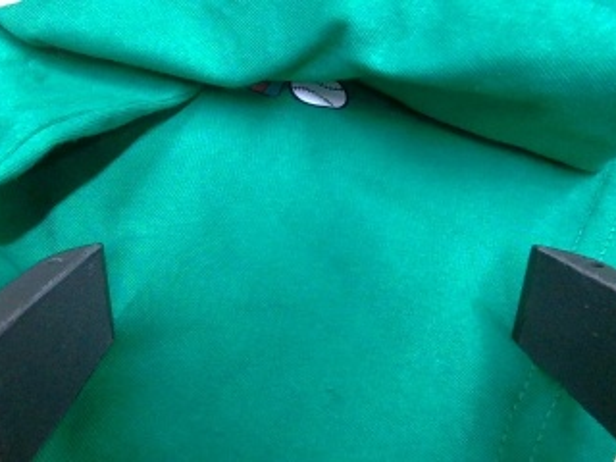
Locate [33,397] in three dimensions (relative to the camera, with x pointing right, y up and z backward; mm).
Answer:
(-41, -25, -59)

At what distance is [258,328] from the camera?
3.53 inches

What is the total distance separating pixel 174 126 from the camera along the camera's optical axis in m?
0.11

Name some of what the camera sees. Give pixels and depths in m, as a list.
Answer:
- cloth [301, 251]: 0.097 m

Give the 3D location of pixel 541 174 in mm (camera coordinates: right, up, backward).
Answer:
(59, 14, -111)

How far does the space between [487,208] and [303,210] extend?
0.04 metres

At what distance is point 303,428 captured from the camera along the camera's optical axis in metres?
0.08

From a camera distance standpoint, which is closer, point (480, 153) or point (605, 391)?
point (605, 391)

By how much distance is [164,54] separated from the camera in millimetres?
102

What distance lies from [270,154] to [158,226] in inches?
1.30

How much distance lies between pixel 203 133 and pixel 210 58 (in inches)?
0.73

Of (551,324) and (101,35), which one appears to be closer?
(551,324)

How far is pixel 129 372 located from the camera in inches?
3.24

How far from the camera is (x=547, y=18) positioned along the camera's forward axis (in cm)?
8.9

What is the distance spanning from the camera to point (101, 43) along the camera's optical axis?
10.2 cm

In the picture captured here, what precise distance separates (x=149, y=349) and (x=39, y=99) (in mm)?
68

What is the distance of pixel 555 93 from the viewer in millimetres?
92
